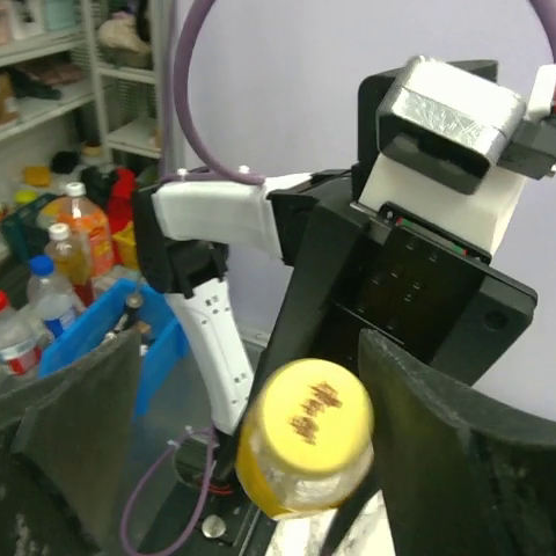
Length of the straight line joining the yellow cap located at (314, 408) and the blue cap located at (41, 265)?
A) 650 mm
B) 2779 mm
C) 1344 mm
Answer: A
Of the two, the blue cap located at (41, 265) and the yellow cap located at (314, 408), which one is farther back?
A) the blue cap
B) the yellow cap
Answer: A
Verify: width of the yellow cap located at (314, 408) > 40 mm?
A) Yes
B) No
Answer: B
